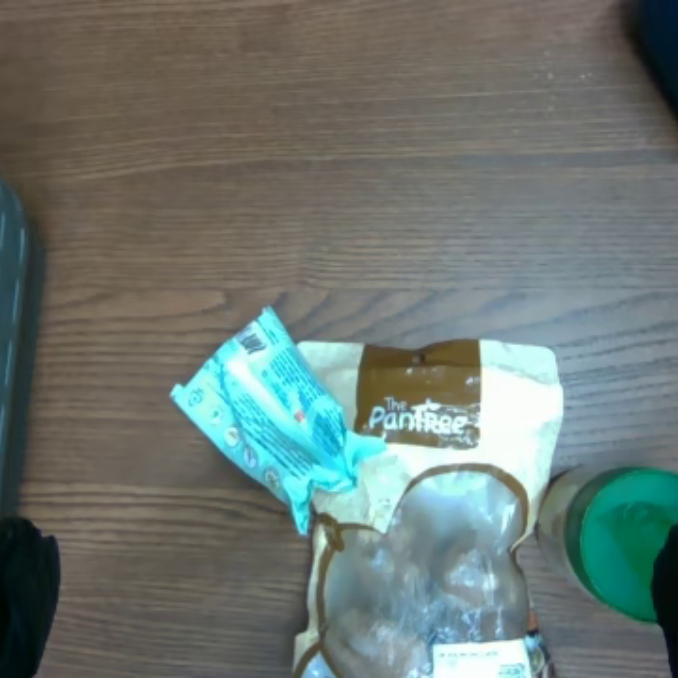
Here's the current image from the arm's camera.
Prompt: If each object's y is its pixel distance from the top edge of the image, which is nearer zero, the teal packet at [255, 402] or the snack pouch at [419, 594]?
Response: the teal packet

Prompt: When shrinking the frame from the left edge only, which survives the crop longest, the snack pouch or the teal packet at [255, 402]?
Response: the snack pouch

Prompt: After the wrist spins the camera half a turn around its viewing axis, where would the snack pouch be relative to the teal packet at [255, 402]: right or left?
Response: left

